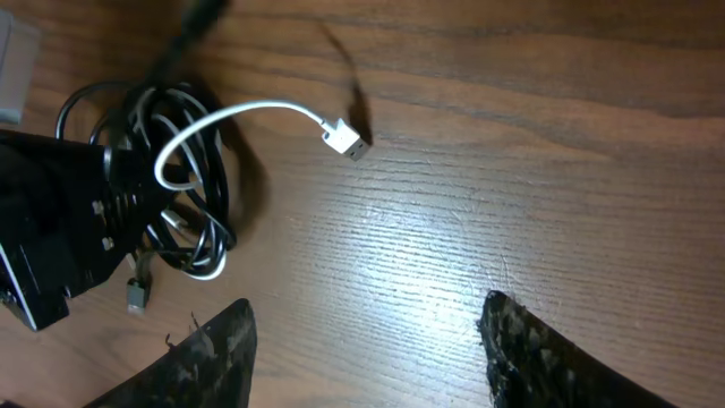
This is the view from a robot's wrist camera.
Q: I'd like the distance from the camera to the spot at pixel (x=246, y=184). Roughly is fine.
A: 23 centimetres
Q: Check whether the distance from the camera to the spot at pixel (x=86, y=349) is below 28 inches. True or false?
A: true
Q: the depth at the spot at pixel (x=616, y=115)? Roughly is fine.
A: 15 centimetres
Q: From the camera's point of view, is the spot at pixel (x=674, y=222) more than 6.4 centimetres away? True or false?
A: true
